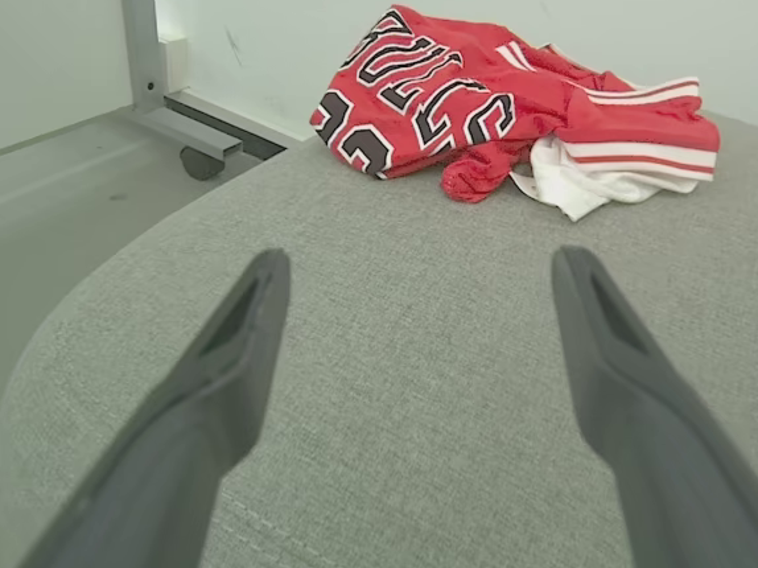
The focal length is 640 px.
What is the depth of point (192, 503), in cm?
7.2
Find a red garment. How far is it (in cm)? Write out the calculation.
Pixel: (449, 93)
Edges: (338, 74), (711, 176)
Apparent span = sqrt((711 - 338)**2 + (176 - 74)**2) = 387 px
Physical span ~ 23.4 cm
Depth = focal length * physical span / apparent span = 640 * 23.4 / 387 = 38.7 cm
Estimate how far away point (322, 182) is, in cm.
36.8
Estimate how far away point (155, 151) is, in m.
1.031
